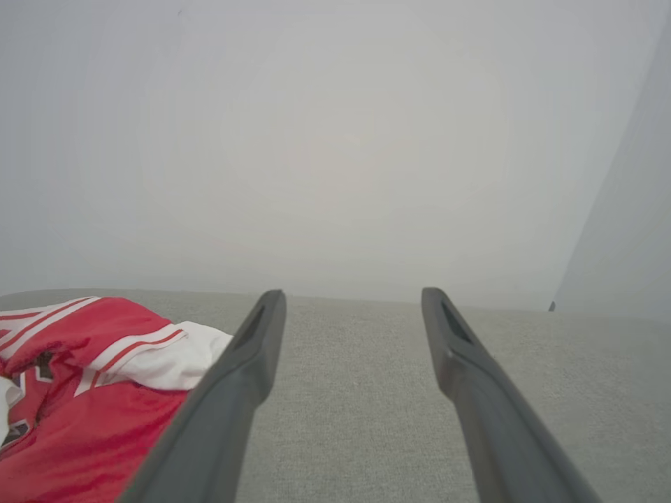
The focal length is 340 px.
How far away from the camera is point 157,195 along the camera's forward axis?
1.837ft

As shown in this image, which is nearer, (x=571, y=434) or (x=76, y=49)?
(x=571, y=434)

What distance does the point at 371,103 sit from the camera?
1.780 feet

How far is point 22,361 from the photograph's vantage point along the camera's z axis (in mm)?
244

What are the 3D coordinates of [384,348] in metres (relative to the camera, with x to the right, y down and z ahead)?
(0.053, 0.104, 0.359)

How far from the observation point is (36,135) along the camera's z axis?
514mm

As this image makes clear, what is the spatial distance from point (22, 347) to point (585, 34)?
0.81 metres

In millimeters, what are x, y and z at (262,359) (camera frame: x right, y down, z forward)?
(-18, 26, 84)

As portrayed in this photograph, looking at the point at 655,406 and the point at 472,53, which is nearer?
the point at 655,406

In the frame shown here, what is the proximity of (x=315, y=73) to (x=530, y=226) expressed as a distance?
0.49 m

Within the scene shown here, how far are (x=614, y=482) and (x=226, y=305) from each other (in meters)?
0.42

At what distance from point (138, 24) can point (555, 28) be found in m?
0.62

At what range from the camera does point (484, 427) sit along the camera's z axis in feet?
0.20

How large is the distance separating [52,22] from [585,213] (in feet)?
3.04

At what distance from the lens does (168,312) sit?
0.41m

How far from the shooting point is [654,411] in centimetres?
30.0

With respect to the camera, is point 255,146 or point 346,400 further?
point 255,146

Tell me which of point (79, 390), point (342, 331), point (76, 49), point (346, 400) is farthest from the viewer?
point (76, 49)

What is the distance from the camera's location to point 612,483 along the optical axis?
0.23 meters

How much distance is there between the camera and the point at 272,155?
1.823ft

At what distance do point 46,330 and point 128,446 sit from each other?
104mm

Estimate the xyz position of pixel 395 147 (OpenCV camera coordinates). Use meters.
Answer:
(0.102, -0.174, 0.571)

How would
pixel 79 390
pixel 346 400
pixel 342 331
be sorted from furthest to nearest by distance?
pixel 342 331, pixel 346 400, pixel 79 390
